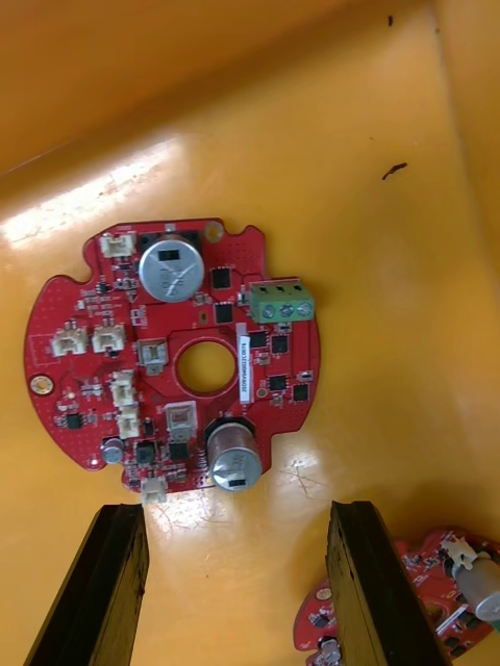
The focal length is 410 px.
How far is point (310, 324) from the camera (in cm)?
12.9
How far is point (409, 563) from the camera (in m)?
0.146
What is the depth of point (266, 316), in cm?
11.2
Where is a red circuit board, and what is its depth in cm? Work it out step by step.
Position in the image: (80, 391)
Edges: (25, 362), (319, 350)
Span in the image = sqrt((319 - 25)**2 + (362 - 350)**2) = 294 px
Physical span ~ 9.0 cm
Distance = focal length * physical span / span in the image = 410 * 9.0 / 294 = 12.6 cm
